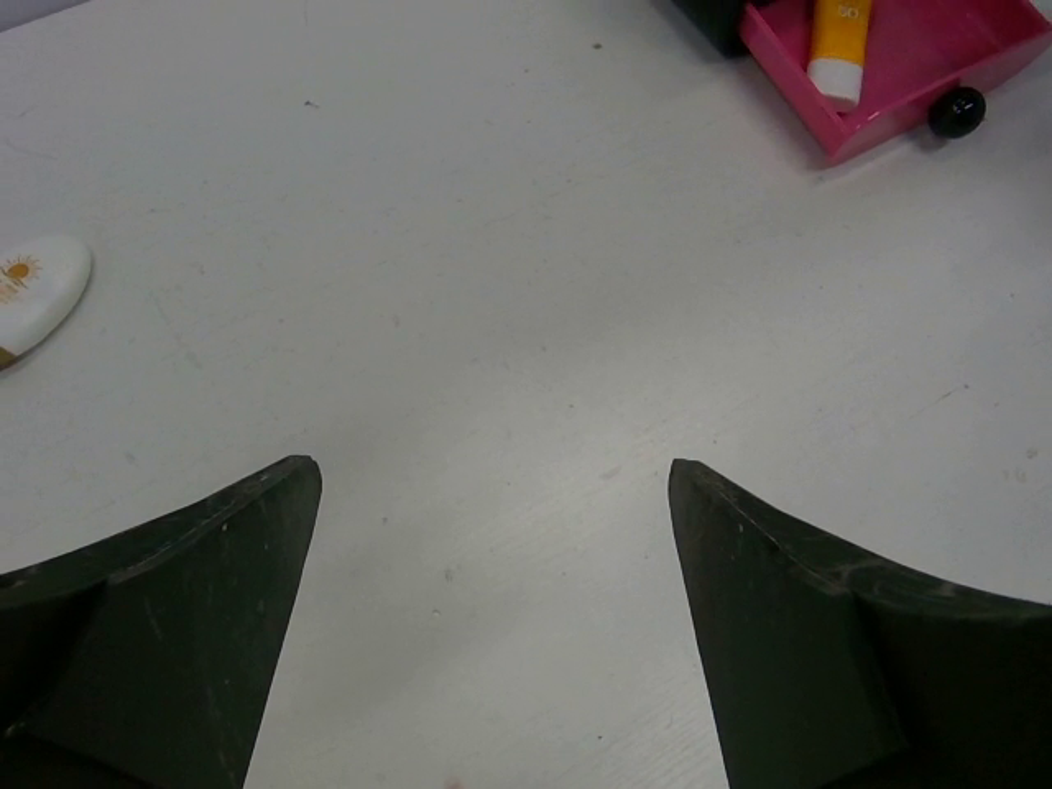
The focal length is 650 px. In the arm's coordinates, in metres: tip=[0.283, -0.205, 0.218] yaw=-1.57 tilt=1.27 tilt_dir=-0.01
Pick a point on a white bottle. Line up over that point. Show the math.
White bottle: at (45, 272)
Going straight down, the gripper lands at: (496, 579)
Error right in the picture ≈ -0.269 m
Error up in the picture ≈ 0.172 m
Picture right, in the arm's axes = (cos(yaw), sin(yaw)) = (cos(-1.57), sin(-1.57)) = (0.001, -1.000)
Picture up, in the arm's axes = (-sin(yaw), cos(yaw)) = (1.000, 0.001)
Move = error right × picture right + error up × picture up = -0.269 × (0.001, -1.000) + 0.172 × (1.000, 0.001) = (0.172, 0.269) m
Goal = tip + move = (0.283, -0.205) + (0.172, 0.269) = (0.455, 0.064) m
Distance to move = √(0.172² + 0.269²) = 0.319 m
Lined up to begin with (within 0.02 m)? 0.319 ≥ 0.02, so no
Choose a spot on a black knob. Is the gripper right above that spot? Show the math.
Black knob: at (955, 115)
Going straight down, the gripper lands at: (496, 579)
Error right in the picture ≈ 0.283 m
Error up in the picture ≈ 0.274 m
Picture right, in the arm's axes = (cos(yaw), sin(yaw)) = (cos(-1.57), sin(-1.57)) = (0.001, -1.000)
Picture up, in the arm's axes = (-sin(yaw), cos(yaw)) = (1.000, 0.001)
Move = error right × picture right + error up × picture up = 0.283 × (0.001, -1.000) + 0.274 × (1.000, 0.001) = (0.274, -0.283) m
Goal = tip + move = (0.283, -0.205) + (0.274, -0.283) = (0.557, -0.488) m
Distance to move = √(0.274² + (-0.283)²) = 0.394 m
Lined up (within 0.02 m)? 0.394 ≥ 0.02, so no
